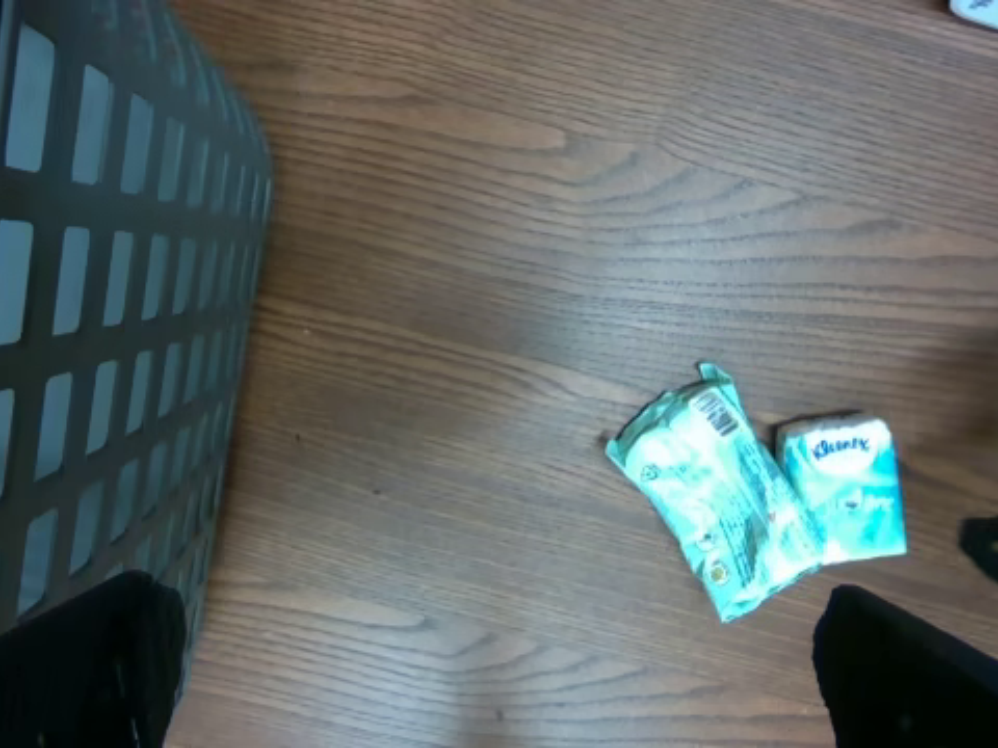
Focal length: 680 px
Query: how much to nudge the hand left or right for the grey lattice basket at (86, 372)
Answer in centimetres.
Result: left: 10.5 cm
Query: How far in front of the tool tip does the teal foil packet at (687, 449) sit along the tool axis, ignoring sideways offset in centimetres?
Result: ~23.3 cm
Query: With 10 cm more along my pointing direction, would I still be short of the grey lattice basket?
Result: no
